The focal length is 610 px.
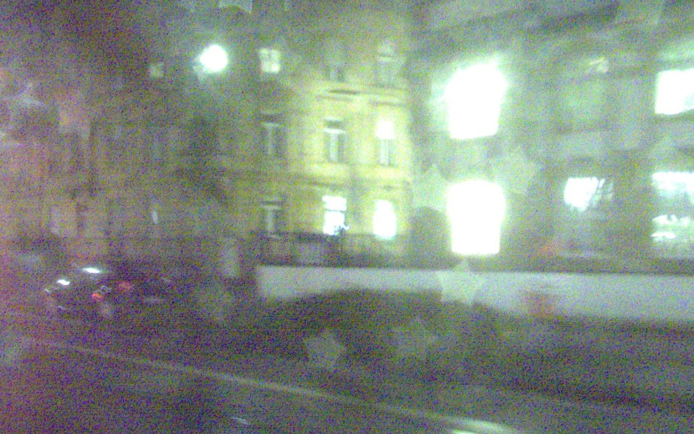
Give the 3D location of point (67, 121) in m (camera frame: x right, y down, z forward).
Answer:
(-15.41, -5.14, 31.78)

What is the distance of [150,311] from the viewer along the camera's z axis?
1268cm

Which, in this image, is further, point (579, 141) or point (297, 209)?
point (297, 209)

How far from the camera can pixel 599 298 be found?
12179 millimetres

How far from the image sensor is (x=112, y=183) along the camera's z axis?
30173 mm

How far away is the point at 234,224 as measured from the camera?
2706cm

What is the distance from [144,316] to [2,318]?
4.77 meters

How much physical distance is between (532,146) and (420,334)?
449 inches

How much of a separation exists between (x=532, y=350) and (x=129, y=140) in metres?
24.9

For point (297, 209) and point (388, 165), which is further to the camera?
point (388, 165)

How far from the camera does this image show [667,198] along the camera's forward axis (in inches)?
700

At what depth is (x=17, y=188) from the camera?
35212mm

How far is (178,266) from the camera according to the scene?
83.6ft

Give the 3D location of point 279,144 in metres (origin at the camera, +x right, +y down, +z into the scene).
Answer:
(-3.29, -3.35, 29.09)

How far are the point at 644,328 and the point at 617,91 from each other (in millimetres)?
8434

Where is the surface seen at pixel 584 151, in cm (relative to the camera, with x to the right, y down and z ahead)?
(655, -177, 1841)

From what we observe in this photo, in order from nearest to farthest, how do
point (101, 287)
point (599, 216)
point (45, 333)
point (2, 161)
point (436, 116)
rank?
point (45, 333) < point (101, 287) < point (599, 216) < point (436, 116) < point (2, 161)

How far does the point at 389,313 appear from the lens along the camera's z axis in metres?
9.64

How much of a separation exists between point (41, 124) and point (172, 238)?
13818mm

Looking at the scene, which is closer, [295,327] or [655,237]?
[295,327]

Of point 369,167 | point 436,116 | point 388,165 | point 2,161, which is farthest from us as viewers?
point 2,161

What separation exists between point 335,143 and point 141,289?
59.9 ft

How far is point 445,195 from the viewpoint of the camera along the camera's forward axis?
67.2 ft
